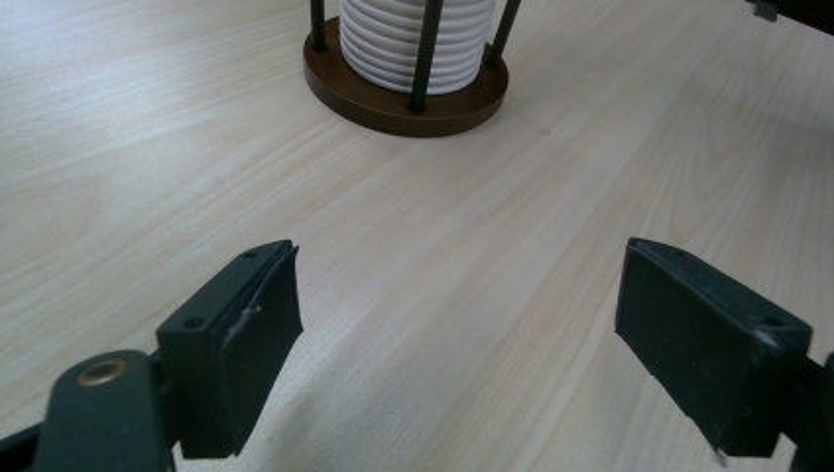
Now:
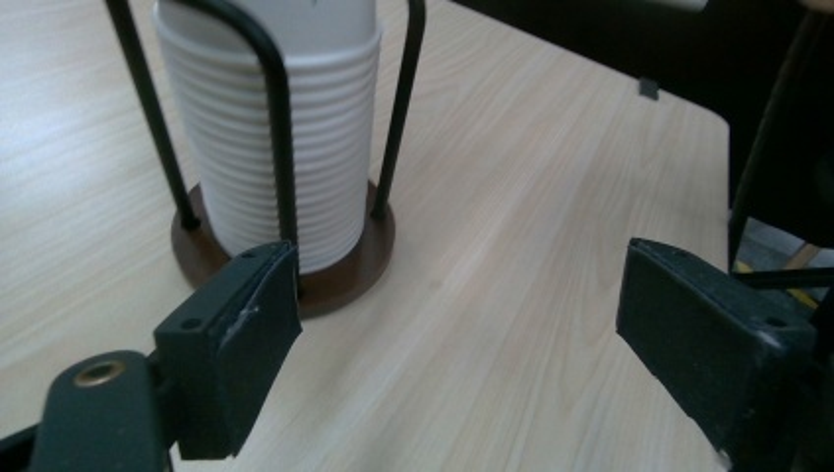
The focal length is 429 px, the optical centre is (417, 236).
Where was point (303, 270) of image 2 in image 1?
[427, 90]
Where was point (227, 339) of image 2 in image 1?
on the gripper
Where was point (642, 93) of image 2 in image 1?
[757, 14]
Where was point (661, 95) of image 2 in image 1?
[780, 18]
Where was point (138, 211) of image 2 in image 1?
[272, 41]
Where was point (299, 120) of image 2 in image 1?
out of view
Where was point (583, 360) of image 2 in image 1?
[693, 211]
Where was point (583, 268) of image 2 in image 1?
[692, 142]
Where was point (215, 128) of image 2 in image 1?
out of view
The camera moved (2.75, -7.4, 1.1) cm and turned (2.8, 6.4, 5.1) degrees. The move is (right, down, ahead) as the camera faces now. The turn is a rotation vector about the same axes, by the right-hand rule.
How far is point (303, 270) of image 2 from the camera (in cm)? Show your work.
Match in image 1: (427, 90)
Lens distortion: small
Without the rotation = (427, 90) rotated by (-2.8, -6.4, -5.1) degrees = (367, 114)
Shift in y = 114 − 270 = -156 px
Pixels from centre = 114 − 236 = -122 px
Depth = (focal length × move down − pixels from centre × move ahead) ÷ shift = (429 × (-7.4) − (-122) × 1.1) ÷ (-156) = (-3174.6 − (-134.2)) ÷ (-156) = -3040.4 ÷ (-156) = 19.5 cm
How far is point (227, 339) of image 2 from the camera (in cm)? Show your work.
Match in image 1: it moves with the camera, so can't triangulate
Depth ≈ 6.5 cm
